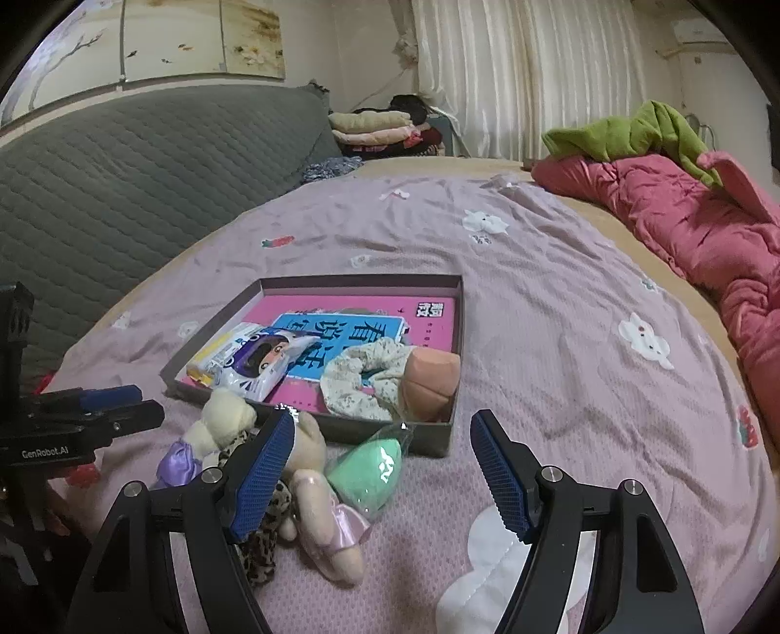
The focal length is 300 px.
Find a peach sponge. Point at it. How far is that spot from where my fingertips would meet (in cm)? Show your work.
Where the fingertips would meet: pixel (387, 416), depth ≈ 12.9 cm
Peach sponge: pixel (432, 381), depth ≈ 19.7 cm
Ahead = object depth - fingertip depth = 19.7 - 12.9 = 6.8 cm
Right of the fingertips ≈ 3.0 cm
Down from the fingertips ≈ -0.5 cm
Total distance = √(ahead² + right² + down²) = √(6.8² + 3.0² + (-0.5)²) = 7.4 cm
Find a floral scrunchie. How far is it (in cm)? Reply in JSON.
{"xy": [361, 386], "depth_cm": 25.1}
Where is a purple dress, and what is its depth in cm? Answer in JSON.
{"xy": [179, 465], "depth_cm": 16.1}
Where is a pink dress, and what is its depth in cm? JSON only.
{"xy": [350, 526], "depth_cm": 13.8}
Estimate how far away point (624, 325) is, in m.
0.286
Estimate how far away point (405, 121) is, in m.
1.543
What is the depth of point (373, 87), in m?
2.034
